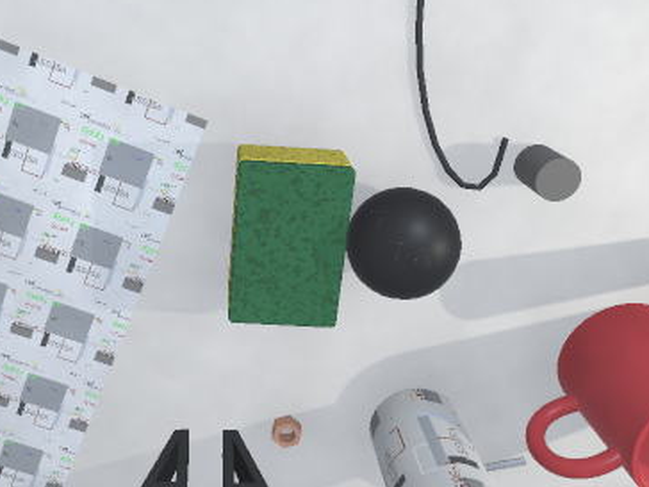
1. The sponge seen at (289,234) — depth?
about 0.337 m
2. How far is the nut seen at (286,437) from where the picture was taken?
about 0.423 m
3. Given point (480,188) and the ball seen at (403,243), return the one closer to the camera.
the ball seen at (403,243)
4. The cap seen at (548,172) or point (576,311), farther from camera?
point (576,311)
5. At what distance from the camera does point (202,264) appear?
about 0.377 m
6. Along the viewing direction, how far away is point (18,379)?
about 0.388 m
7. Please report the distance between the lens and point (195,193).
about 0.360 m
